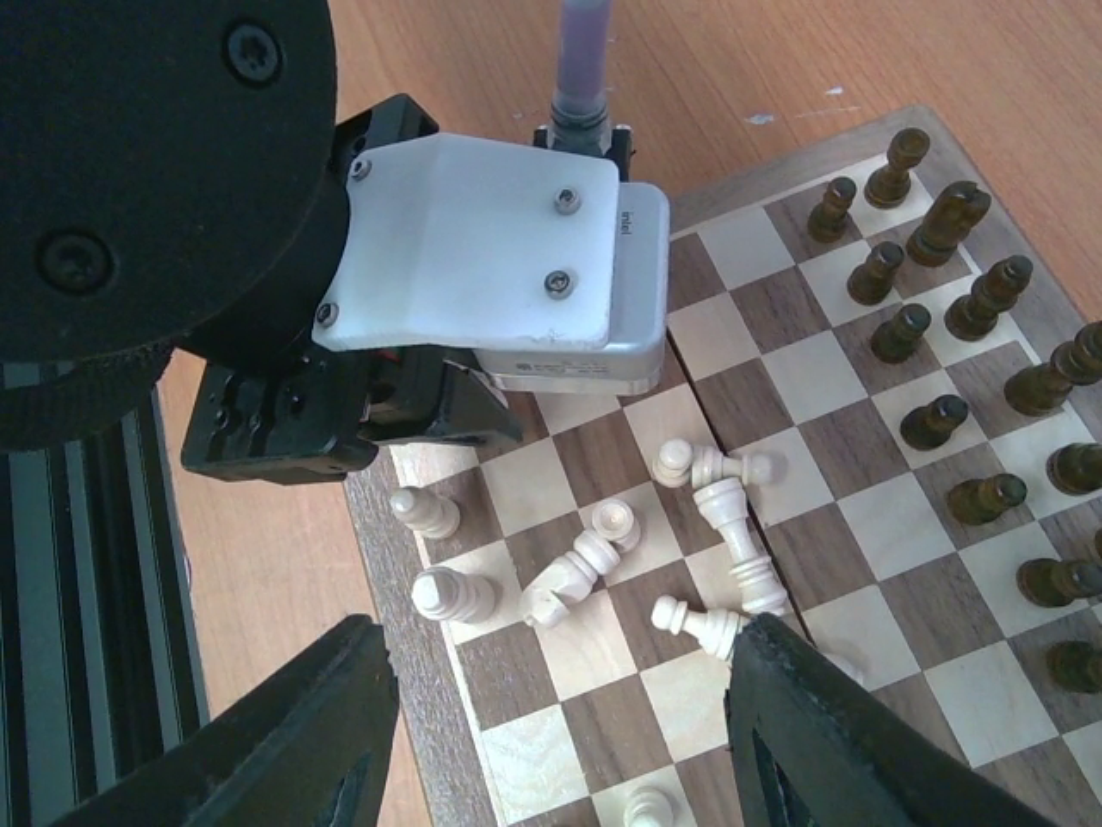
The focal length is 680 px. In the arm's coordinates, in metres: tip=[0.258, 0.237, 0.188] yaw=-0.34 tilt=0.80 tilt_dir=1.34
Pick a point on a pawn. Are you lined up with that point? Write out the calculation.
Pawn: at (829, 219)
Spot straight below the gripper: (610, 654)
Error right in the picture ≈ 0.090 m
Error up in the picture ≈ 0.162 m
Picture right, in the arm's axes = (cos(yaw), sin(yaw)) = (cos(-0.34), sin(-0.34)) = (0.943, -0.333)
Picture up, in the arm's axes = (-sin(yaw), cos(yaw)) = (0.333, 0.943)
Move = error right × picture right + error up × picture up = 0.090 × (0.943, -0.333) + 0.162 × (0.333, 0.943) = (0.139, 0.123) m
Goal = tip + move = (0.258, 0.237) + (0.139, 0.123) = (0.397, 0.360) m
Length of the move = √(0.139² + 0.123²) = 0.186 m
Lined up (within 0.02 m)? 0.186 ≥ 0.02, so no
